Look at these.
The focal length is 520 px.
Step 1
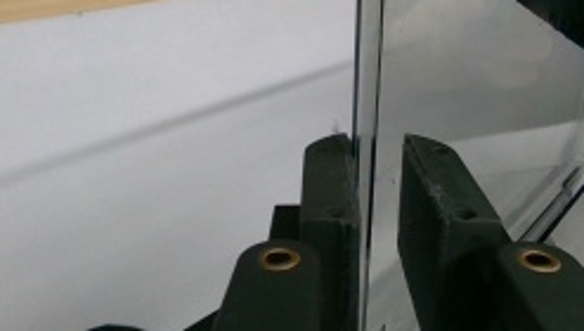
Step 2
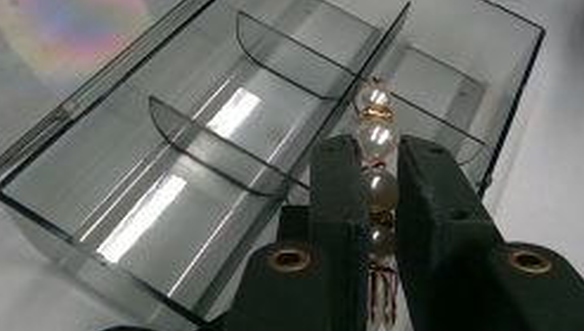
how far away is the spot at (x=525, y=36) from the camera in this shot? 0.223m
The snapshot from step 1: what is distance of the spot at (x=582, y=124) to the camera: 0.223m
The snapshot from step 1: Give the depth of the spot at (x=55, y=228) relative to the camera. 0.186m
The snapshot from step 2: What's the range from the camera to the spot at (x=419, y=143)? 0.106m
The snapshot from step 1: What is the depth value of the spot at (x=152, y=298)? 0.180m
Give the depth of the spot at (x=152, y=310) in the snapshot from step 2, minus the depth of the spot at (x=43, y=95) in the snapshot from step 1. -0.051m
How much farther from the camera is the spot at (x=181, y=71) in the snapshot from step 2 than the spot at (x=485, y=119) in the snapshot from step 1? 0.041m
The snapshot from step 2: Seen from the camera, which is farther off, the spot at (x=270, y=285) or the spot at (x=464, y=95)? the spot at (x=464, y=95)
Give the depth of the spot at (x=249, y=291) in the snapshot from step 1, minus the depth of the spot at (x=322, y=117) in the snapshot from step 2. -0.165m
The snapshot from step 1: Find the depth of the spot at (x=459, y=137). 0.161m
